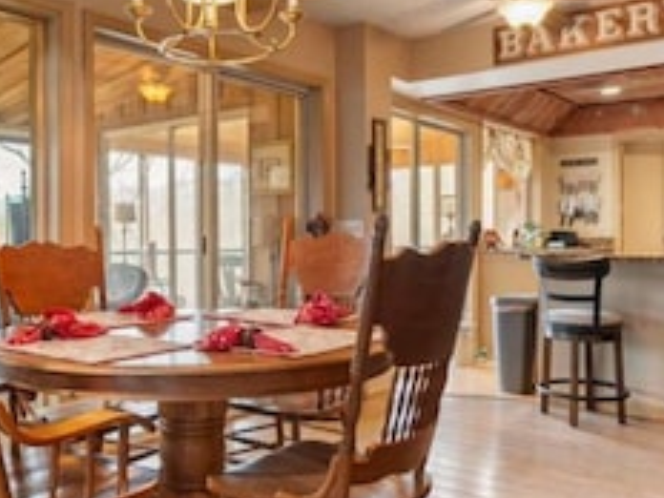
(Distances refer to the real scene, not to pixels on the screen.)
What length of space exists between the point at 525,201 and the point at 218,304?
17.3 ft

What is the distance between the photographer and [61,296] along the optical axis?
2.72 m

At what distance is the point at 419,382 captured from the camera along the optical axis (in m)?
1.76

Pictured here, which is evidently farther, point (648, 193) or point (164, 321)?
point (648, 193)

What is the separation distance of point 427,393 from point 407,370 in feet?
0.40

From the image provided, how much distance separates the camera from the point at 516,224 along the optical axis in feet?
28.4

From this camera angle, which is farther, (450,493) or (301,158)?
(301,158)

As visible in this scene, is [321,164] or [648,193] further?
[648,193]

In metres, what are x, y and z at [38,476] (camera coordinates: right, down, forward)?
(-0.79, 0.61, 1.88)

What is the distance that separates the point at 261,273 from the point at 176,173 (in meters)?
0.98

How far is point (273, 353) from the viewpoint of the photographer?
5.75 ft

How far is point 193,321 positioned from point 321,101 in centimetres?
277

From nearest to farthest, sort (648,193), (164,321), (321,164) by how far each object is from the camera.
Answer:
(164,321) → (321,164) → (648,193)

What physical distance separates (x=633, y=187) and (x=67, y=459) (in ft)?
27.7

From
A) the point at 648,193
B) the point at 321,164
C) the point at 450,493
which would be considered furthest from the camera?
the point at 648,193

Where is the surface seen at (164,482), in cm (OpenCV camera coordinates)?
(-51, 70, 216)

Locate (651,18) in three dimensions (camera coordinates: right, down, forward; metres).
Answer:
(1.86, -1.37, 4.64)

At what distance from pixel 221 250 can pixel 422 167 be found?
3.17 metres

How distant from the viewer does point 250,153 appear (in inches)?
183

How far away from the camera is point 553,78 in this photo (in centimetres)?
543

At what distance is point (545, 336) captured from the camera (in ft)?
14.9

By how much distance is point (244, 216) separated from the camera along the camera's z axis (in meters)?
4.67

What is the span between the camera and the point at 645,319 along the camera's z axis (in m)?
4.60
